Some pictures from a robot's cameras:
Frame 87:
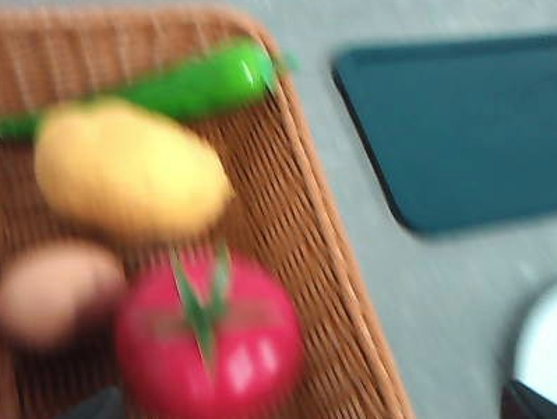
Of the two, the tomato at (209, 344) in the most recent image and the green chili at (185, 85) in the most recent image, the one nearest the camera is the tomato.
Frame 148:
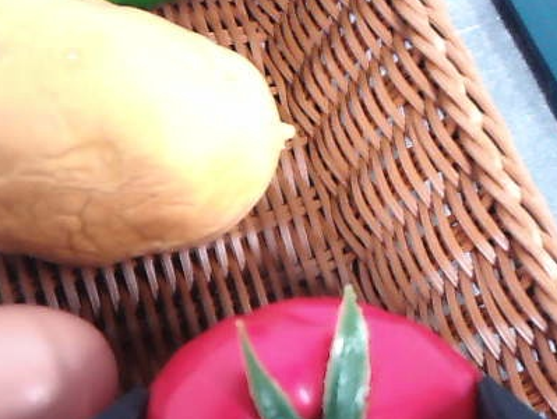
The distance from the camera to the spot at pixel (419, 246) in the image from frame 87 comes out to 40.7cm.
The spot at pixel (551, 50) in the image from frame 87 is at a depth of 54.1cm.
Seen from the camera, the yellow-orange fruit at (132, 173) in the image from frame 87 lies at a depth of 31.5cm.
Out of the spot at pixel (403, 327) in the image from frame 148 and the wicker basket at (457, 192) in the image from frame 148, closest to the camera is the spot at pixel (403, 327) in the image from frame 148.
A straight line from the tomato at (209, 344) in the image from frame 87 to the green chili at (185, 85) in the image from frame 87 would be 16.4cm long.
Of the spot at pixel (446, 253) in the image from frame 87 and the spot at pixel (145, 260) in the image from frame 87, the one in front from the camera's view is the spot at pixel (145, 260) in the image from frame 87.
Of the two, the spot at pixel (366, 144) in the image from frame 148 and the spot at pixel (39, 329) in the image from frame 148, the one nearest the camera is the spot at pixel (39, 329) in the image from frame 148.
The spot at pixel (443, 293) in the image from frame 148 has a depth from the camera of 16.7cm.
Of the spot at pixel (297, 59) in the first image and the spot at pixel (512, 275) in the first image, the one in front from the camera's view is the spot at pixel (512, 275) in the first image.
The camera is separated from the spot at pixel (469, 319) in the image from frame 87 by 38.4cm.
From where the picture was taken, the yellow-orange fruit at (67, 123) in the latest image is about 14.1cm away.
